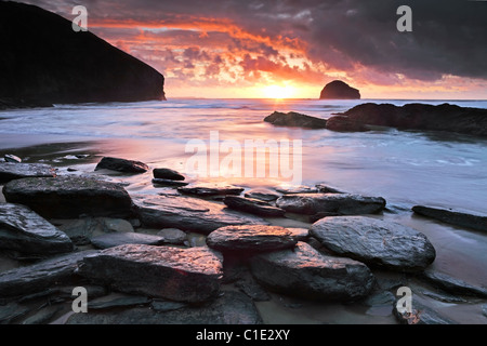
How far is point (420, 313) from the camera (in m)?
1.79
